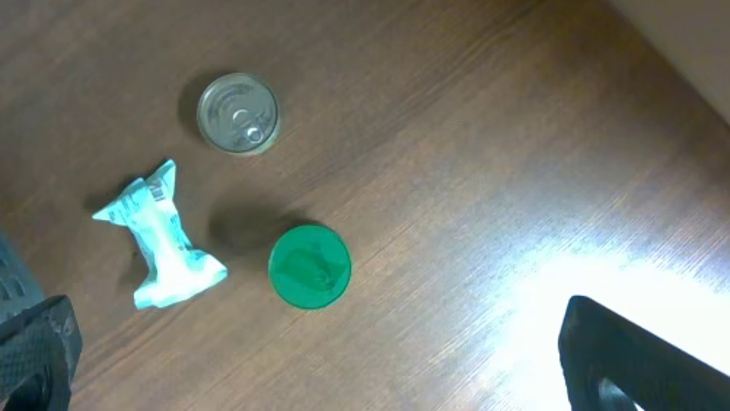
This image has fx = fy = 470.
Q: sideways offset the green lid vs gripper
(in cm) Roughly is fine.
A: Roughly 1 cm to the left for the green lid.
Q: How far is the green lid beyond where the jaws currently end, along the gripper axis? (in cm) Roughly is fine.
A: About 23 cm along the axis.
